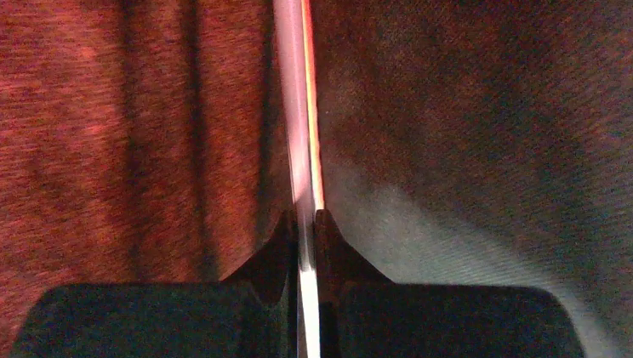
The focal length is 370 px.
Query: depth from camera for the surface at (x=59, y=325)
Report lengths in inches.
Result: 1.3 inches.
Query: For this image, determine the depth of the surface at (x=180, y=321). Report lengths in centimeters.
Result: 3.2 centimeters.
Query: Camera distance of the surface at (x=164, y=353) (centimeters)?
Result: 3.0 centimeters.
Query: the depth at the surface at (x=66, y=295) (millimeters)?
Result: 35 millimeters.
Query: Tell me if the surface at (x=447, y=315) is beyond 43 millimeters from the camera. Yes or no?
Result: No.
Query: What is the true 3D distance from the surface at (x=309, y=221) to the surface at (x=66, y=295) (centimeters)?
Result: 9.7 centimeters.
